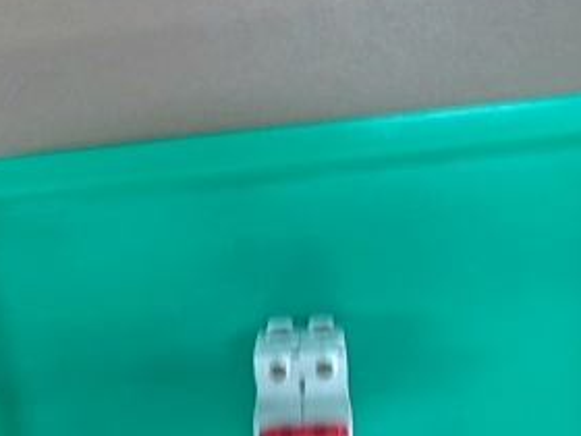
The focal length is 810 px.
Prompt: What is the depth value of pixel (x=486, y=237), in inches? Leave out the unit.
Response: 13.3

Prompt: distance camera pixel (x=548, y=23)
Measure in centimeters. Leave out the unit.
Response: 32.1

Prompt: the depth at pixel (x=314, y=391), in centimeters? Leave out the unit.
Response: 29.5

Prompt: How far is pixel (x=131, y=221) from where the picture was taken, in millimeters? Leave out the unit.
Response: 337

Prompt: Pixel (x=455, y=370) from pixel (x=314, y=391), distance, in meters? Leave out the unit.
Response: 0.082

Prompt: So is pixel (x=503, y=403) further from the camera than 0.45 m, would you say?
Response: No

